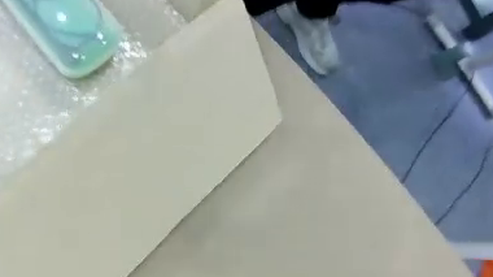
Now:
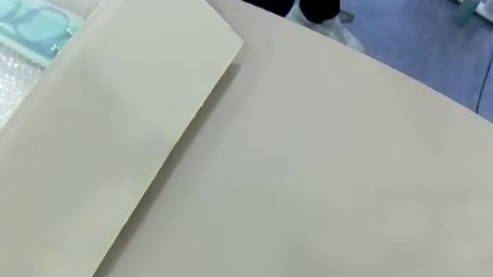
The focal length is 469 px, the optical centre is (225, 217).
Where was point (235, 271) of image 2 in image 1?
out of view
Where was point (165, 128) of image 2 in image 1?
[179, 200]
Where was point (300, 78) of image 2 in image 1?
[319, 169]
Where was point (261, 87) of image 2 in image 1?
[280, 168]
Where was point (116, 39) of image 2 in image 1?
[165, 95]
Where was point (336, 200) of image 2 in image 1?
out of view
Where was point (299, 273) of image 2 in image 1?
out of view
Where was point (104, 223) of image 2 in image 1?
out of view
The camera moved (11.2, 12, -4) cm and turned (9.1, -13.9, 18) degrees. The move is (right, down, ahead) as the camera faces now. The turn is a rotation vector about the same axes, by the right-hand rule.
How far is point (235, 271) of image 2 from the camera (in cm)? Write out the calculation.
Same point in image 1: out of view, so can't triangulate
Estimated depth ≈ 41.0 cm
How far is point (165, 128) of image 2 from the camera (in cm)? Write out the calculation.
Same point in image 1: (179, 200)
Lens distortion: small
Without the rotation = (179, 200) rotated by (-9.1, 13.9, -18) degrees = (301, 271)
Disparity in y = 271 − 128 = 143 px
Pixels from centre = 271 − 217 = 54 px
Depth = (focal length × move down − pixels from centre × move ahead) / disparity = (469 × 12 − 54 × (-4)) / 143 = (5628 − (-216)) / 143 = 5844 / 143 = 40.9 cm
